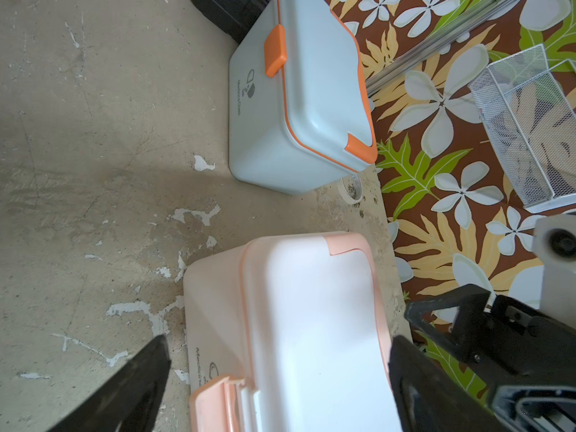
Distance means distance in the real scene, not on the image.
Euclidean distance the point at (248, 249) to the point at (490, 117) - 635 mm
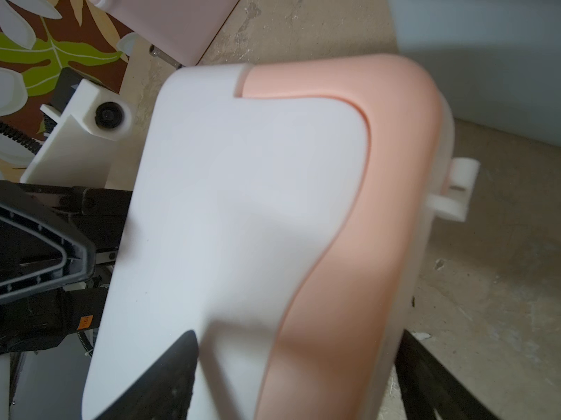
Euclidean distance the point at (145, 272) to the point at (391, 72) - 138 mm
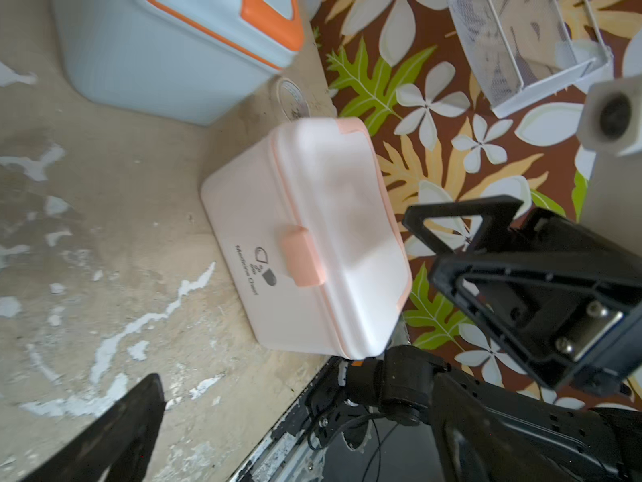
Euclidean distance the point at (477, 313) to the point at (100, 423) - 158 mm
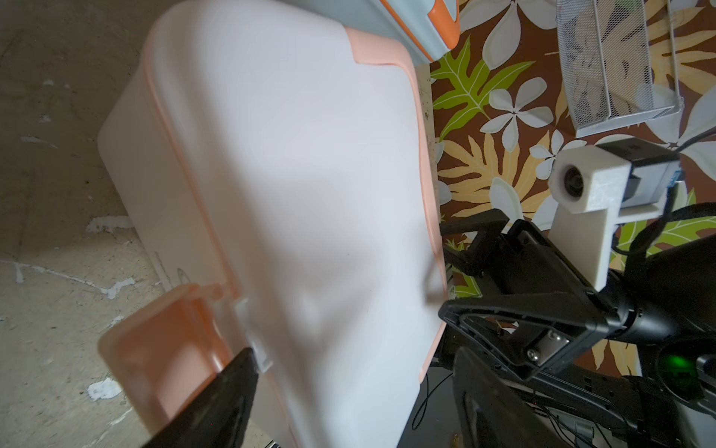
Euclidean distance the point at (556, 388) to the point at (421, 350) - 345 mm
